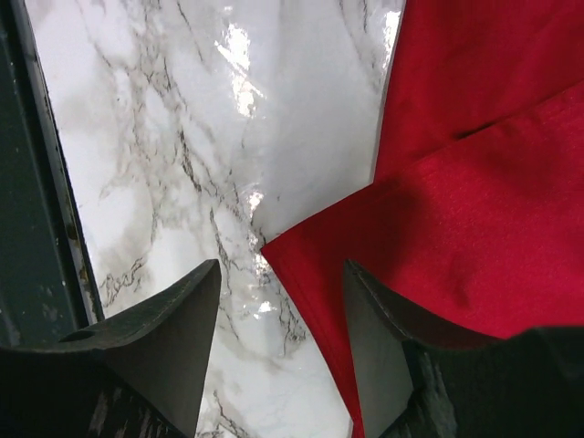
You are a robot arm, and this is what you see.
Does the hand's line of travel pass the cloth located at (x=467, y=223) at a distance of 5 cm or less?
no
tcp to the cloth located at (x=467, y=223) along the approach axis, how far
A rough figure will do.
2 cm
